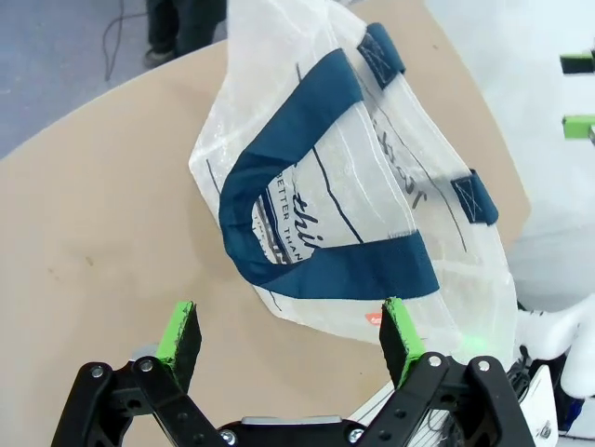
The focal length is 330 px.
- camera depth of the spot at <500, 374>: 9.0 centimeters
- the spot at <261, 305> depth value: 44.4 centimeters
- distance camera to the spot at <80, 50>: 107.4 centimeters
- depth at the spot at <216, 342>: 41.6 centimeters
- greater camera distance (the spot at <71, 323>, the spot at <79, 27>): The spot at <79, 27>
